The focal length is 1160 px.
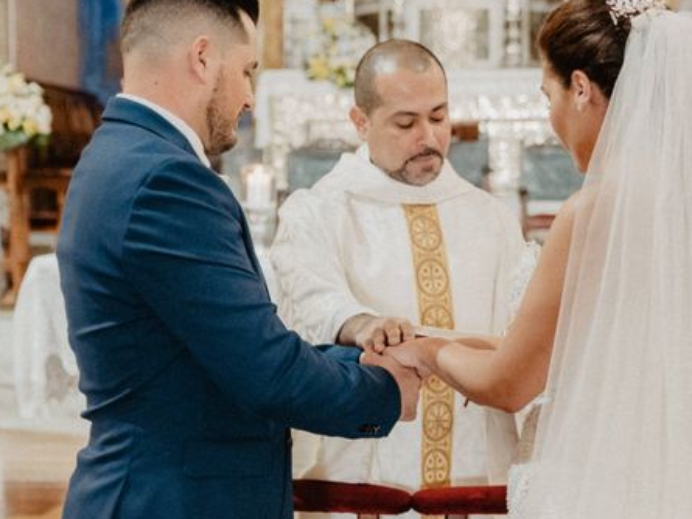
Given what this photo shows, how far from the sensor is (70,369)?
203 inches

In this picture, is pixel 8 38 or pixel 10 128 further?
pixel 8 38

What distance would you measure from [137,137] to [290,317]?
3.53 feet

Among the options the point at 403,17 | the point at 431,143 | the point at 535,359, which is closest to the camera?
the point at 535,359

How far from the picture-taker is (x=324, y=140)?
321 inches

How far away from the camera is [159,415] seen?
1863mm

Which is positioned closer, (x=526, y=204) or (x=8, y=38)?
(x=526, y=204)

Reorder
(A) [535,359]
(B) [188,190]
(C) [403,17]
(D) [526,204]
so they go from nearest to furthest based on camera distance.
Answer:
(B) [188,190], (A) [535,359], (D) [526,204], (C) [403,17]

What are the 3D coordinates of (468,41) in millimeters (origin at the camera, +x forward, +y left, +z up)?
(9554, -1013, 1799)

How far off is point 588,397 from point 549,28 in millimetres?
699

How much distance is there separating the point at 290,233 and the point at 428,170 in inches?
15.1

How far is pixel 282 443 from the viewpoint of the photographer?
2.04 meters

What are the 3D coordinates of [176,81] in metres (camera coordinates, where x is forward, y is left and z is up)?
(1.95, 0.28, 0.30)

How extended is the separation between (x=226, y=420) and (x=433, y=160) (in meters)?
1.20

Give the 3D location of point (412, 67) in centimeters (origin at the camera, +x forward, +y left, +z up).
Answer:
(278, -16, 46)

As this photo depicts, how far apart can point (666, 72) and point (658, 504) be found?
0.78m

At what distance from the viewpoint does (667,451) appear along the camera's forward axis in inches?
79.8

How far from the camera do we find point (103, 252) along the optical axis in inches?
71.5

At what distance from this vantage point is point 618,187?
2070 millimetres

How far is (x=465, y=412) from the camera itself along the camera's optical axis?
2902 mm

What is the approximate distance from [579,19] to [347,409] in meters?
0.86

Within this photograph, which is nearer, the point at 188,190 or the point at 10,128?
the point at 188,190

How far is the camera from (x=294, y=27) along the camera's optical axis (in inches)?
387
